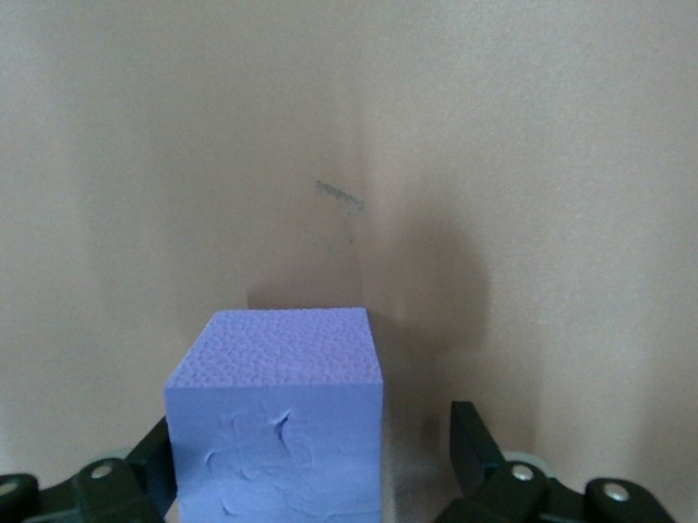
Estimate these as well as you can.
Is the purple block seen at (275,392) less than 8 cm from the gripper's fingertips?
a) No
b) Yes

b)

